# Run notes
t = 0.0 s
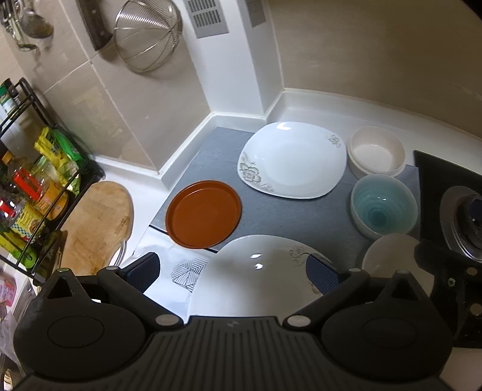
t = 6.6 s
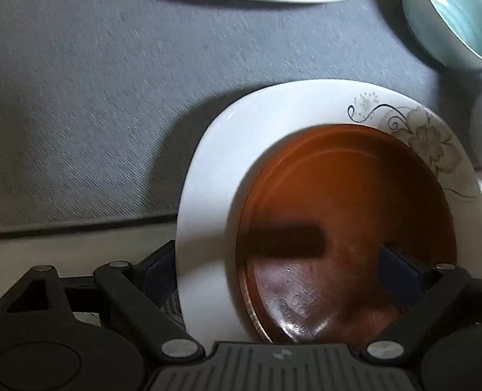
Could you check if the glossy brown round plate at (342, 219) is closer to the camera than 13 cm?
No
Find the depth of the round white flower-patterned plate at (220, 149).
Estimated at 15.6 cm.
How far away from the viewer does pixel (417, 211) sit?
I'd say 18.5 cm.
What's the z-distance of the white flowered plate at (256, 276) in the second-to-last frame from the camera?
About 32.7 cm from the camera.
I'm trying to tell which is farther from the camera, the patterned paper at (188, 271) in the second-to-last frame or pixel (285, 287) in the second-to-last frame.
The patterned paper at (188, 271) in the second-to-last frame, I'd say.
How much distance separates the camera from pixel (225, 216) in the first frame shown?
The camera is 40.6 cm from pixel (225, 216) in the first frame shown.
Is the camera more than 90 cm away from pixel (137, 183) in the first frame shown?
No
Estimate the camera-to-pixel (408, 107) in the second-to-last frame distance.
Its depth is about 39.8 cm.
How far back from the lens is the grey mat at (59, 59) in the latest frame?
Looks like 17.7 cm.
